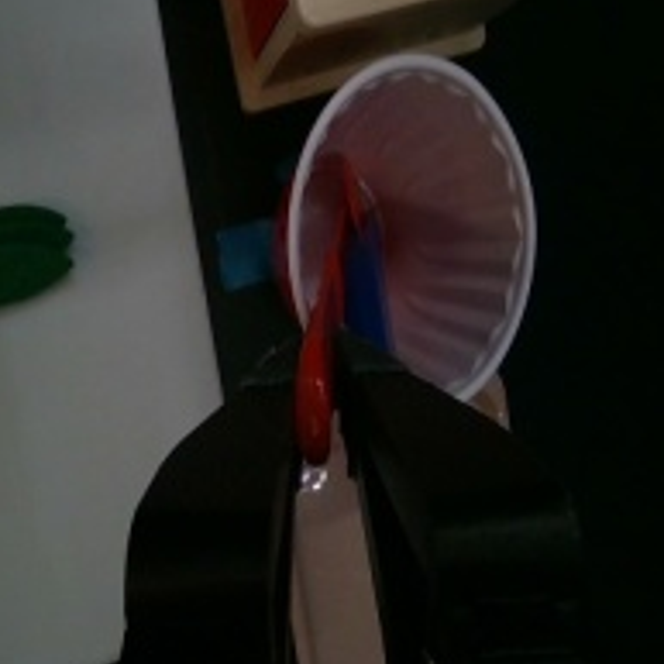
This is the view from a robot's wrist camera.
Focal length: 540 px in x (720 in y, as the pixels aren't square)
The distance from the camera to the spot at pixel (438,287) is 26 cm.
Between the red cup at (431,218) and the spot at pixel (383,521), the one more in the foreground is the spot at pixel (383,521).
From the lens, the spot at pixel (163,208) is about 28 cm away.
